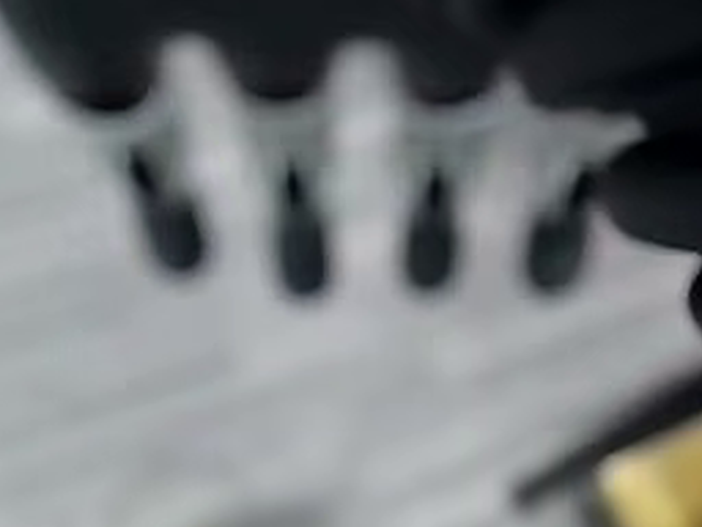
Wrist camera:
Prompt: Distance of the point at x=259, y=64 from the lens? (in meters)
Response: 0.112

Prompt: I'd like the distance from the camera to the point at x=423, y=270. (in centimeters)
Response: 17.9

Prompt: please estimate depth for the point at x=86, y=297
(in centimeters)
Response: 65.7

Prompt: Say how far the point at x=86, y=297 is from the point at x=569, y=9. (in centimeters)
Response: 62.0

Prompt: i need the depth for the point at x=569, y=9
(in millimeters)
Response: 77

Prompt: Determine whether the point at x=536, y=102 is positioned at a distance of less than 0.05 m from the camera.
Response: no

